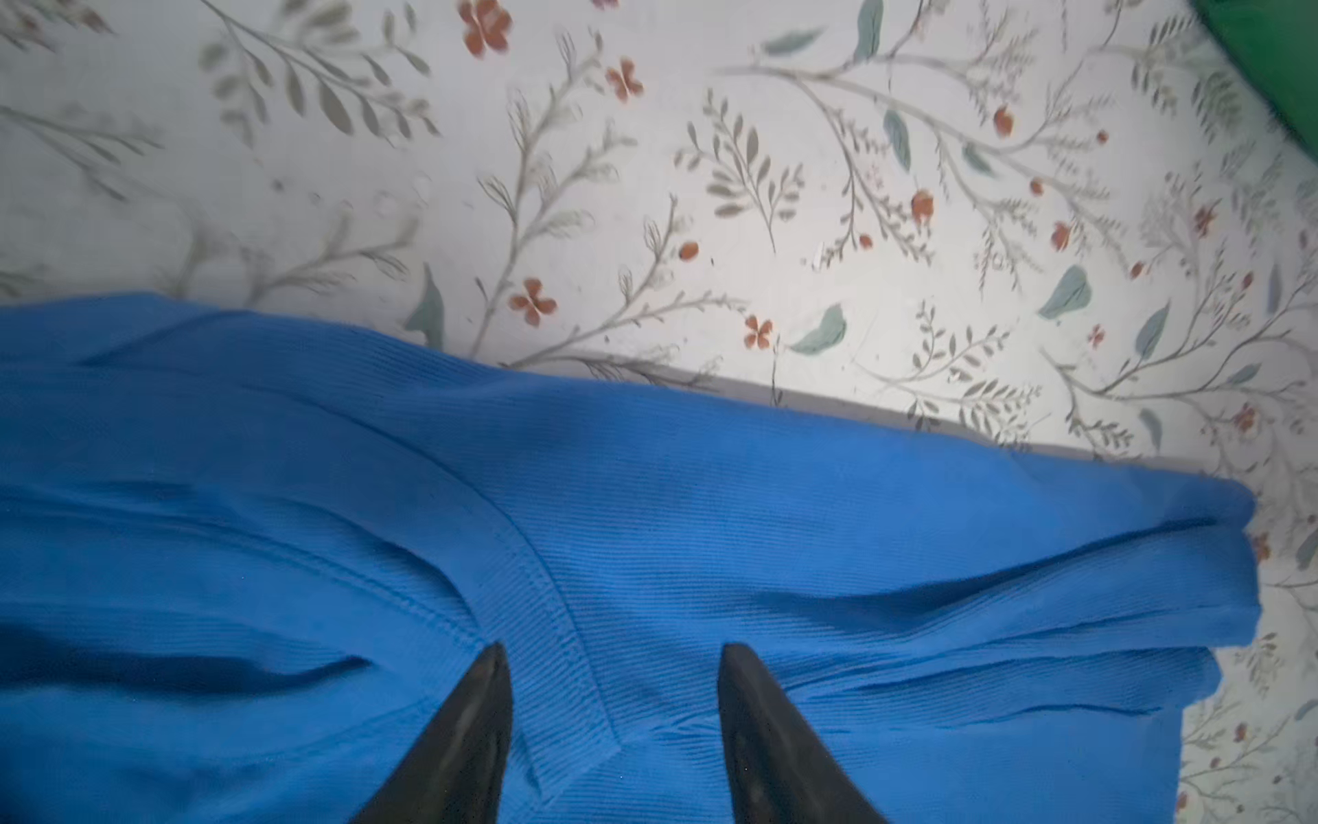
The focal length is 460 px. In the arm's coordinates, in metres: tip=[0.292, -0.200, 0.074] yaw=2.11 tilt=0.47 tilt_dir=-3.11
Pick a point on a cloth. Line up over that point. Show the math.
Cloth: at (299, 507)
Spot straight below the gripper: (576, 565)
Error right in the image ≈ -0.077 m
Error up in the image ≈ 0.023 m
Image right, in the arm's axes = (cos(yaw), sin(yaw)) = (cos(2.11), sin(2.11)) = (-0.513, 0.858)
Image up, in the arm's axes = (-sin(yaw), cos(yaw)) = (-0.858, -0.513)
Move = error right × image right + error up × image up = -0.077 × (-0.513, 0.858) + 0.023 × (-0.858, -0.513) = (0.020, -0.078) m
New position = tip + move = (0.292, -0.200) + (0.020, -0.078) = (0.312, -0.278) m
Length of the move = √(0.020² + (-0.078)²) = 0.081 m
Lined up to begin with (within 0.02 m)? 0.081 ≥ 0.02, so no
